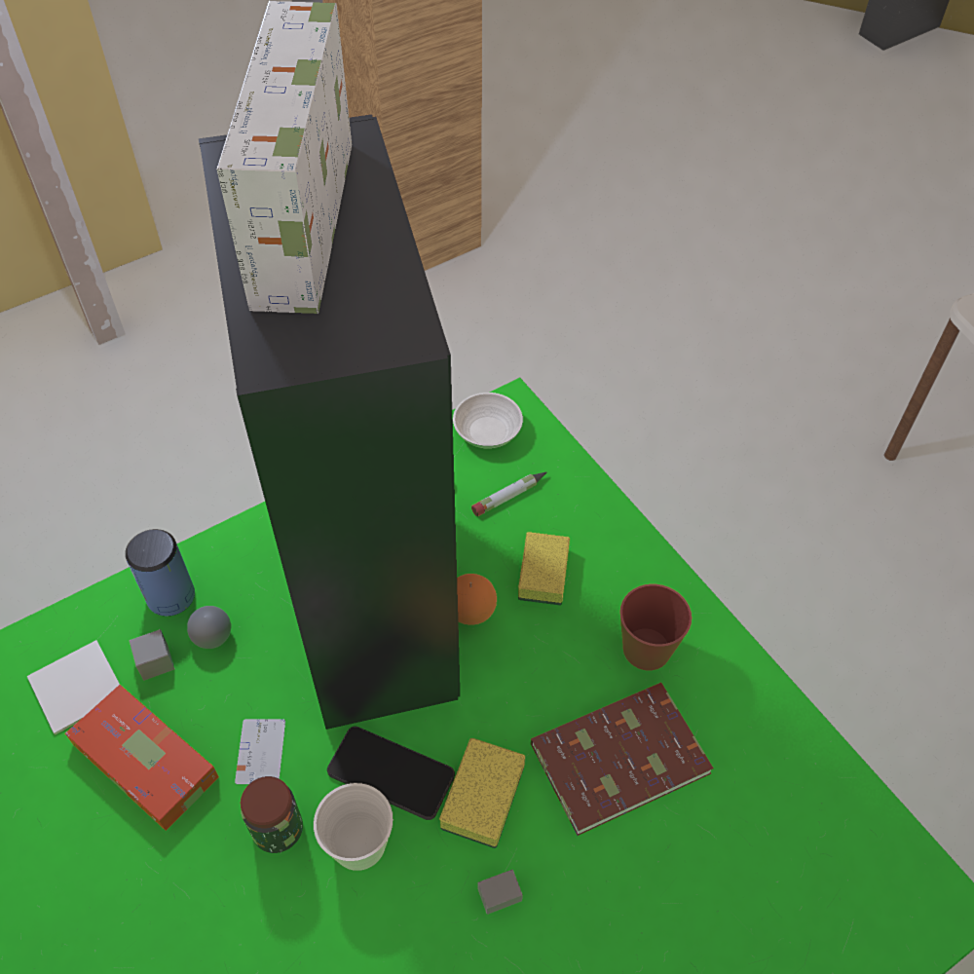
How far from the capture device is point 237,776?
4.448 feet

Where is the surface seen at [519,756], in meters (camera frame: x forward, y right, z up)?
(1.339, 0.040, -0.330)

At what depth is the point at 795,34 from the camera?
3.498 metres

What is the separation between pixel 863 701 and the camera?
2.112 metres

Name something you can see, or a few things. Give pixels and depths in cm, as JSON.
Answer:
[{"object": "sponge", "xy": [482, 793], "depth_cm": 131.1}, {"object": "jar", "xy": [271, 814], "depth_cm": 122.9}]

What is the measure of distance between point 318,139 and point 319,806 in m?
0.746

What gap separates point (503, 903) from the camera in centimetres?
124.7

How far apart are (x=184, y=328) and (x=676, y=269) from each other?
1259mm

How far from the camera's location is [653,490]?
94.94 inches

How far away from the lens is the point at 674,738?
1.372 m

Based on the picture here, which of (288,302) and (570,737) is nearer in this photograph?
(288,302)

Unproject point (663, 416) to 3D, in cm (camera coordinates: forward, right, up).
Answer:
(253.9, 41.1, 16.4)

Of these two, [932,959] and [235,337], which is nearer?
[235,337]

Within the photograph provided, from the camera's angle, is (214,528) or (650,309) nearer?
(214,528)

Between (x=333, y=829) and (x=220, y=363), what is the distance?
157.2cm

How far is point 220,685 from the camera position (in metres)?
1.431

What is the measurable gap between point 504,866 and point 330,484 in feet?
1.848

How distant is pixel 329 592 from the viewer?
114.2 centimetres
